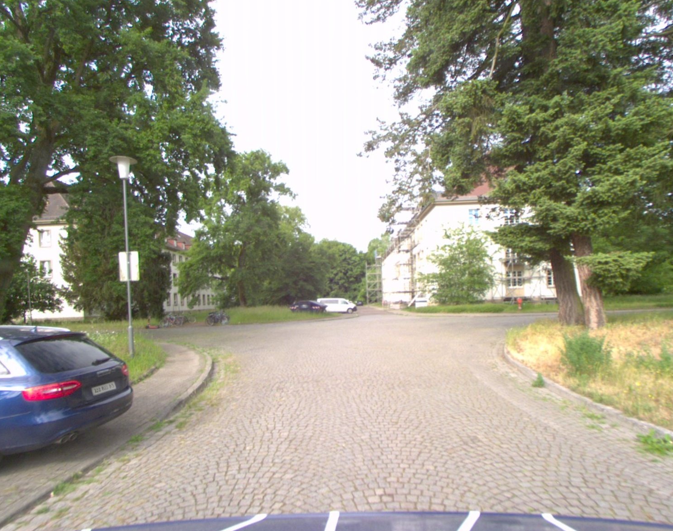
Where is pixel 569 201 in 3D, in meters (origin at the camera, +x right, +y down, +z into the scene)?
(6.11, -1.63, 11.09)

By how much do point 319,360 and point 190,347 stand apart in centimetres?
836

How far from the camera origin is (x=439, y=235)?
46302 millimetres

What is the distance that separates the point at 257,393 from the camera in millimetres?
7797

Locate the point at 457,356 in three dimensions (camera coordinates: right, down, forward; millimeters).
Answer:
(3491, 2632, 11717)

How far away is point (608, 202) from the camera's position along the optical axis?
9746mm

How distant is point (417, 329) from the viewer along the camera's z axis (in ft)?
69.9

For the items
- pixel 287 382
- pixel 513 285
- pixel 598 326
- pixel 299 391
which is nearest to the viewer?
pixel 299 391

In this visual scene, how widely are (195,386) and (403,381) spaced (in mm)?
4294

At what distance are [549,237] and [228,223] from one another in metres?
45.6

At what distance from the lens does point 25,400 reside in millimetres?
3851

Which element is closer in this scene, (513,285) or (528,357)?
(528,357)

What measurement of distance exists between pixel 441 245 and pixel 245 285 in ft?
86.6

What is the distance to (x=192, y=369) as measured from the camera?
1077 cm

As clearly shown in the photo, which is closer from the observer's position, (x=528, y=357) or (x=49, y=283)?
(x=528, y=357)

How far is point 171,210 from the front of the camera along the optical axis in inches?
1078

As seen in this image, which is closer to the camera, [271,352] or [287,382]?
[287,382]

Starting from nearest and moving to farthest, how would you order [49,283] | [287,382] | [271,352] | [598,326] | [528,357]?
1. [287,382]
2. [528,357]
3. [598,326]
4. [271,352]
5. [49,283]

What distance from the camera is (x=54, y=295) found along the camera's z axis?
3907cm

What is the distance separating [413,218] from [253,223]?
21.9 meters

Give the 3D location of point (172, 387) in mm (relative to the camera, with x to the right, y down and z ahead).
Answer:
(-3429, 2572, 8487)

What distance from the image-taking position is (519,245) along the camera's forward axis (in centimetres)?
1219

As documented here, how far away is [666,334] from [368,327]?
14.9m
